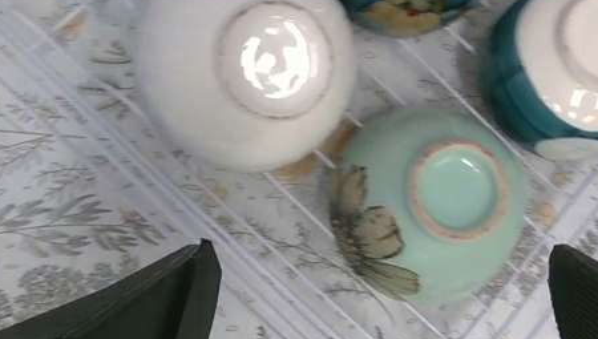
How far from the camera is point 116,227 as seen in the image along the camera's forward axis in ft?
1.191

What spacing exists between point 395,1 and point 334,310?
187 mm

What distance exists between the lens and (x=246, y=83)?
26.2cm

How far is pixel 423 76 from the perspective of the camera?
38.2 cm

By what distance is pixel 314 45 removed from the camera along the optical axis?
26.9 centimetres

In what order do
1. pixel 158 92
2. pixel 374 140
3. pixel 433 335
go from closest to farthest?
pixel 158 92 < pixel 374 140 < pixel 433 335

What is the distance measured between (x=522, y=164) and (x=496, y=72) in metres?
0.082

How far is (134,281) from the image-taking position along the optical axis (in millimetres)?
118

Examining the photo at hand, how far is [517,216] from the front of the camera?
29.4 centimetres

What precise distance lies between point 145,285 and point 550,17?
27.3 cm

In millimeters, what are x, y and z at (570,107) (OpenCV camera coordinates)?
(150, -35, 296)

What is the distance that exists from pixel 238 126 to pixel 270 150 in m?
0.022

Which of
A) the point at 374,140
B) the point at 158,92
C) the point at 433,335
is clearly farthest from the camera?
the point at 433,335

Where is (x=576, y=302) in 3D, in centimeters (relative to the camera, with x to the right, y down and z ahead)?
(6.0, 2.9, 11.6)

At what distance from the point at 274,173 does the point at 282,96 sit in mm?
109

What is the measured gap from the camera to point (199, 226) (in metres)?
0.364

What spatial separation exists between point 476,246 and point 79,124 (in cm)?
25.0

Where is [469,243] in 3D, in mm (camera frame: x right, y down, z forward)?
(86, 38, 278)

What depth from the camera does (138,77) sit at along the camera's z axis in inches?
11.28

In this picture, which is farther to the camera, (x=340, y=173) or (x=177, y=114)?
(x=340, y=173)

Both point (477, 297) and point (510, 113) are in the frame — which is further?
point (477, 297)

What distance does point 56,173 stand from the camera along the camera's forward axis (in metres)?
0.368
